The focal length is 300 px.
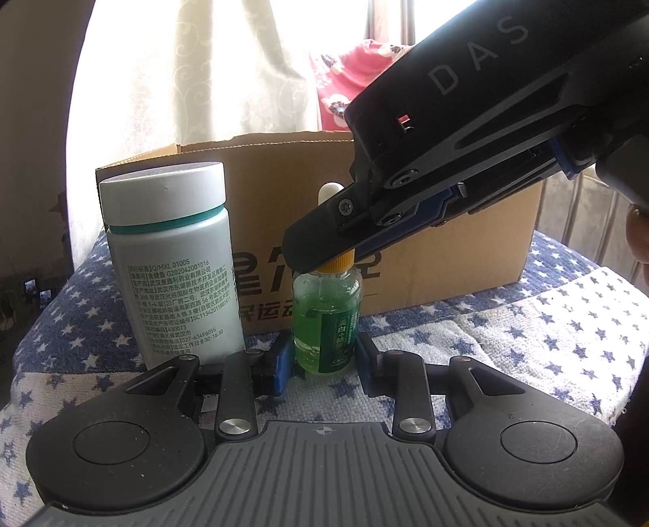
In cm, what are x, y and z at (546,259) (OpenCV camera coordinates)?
(26.4, -0.2, 28.3)

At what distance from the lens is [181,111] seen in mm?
737

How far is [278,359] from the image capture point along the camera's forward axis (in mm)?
100

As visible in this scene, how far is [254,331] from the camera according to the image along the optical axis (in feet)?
0.560

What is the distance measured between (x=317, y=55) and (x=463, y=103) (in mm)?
1729

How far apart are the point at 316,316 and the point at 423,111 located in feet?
0.270

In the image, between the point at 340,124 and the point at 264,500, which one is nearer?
the point at 264,500

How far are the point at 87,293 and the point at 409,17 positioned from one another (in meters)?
2.026

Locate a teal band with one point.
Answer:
(177, 222)

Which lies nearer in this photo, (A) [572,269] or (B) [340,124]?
(A) [572,269]

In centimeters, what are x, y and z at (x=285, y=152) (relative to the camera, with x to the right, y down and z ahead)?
(-1.7, -5.1, 13.3)

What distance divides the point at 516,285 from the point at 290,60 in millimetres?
1048

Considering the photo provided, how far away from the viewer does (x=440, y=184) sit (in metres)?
0.078

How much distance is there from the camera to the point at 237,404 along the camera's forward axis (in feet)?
0.223

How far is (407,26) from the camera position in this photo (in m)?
1.369

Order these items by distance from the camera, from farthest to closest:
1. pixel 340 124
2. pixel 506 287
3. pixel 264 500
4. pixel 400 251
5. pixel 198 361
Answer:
pixel 340 124 > pixel 506 287 > pixel 400 251 > pixel 198 361 > pixel 264 500

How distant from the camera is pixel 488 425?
5.4cm

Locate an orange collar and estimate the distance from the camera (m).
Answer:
(340, 263), 0.109 m

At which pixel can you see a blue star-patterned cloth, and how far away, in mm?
(507, 345), 167 mm

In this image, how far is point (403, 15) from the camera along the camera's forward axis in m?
1.355
